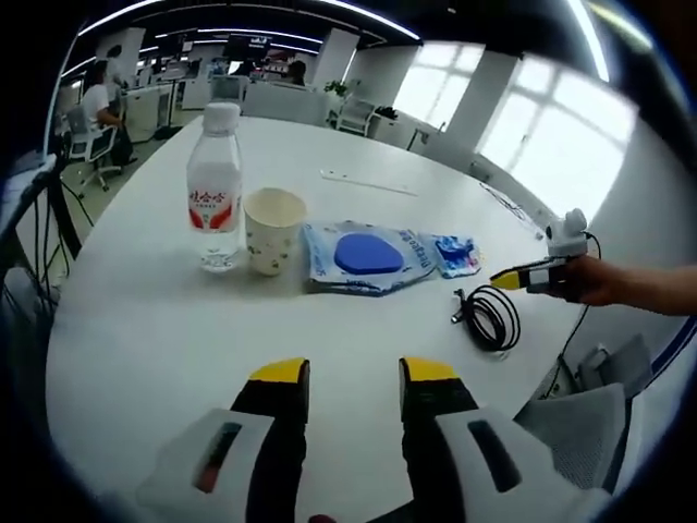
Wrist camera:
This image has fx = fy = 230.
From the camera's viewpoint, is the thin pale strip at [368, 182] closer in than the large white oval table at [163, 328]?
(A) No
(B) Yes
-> A
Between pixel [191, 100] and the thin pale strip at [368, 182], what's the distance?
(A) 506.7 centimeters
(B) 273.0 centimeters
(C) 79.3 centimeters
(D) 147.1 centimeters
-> A
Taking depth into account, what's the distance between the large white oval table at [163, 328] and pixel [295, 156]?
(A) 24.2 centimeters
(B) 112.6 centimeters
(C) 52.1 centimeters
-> C
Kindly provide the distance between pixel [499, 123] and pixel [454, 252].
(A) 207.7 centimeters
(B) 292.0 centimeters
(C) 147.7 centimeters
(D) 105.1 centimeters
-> B
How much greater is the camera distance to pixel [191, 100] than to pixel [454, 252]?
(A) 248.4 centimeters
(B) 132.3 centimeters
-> A
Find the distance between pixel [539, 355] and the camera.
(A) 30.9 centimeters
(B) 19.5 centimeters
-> A
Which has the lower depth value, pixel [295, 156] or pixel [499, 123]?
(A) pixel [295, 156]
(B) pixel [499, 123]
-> A
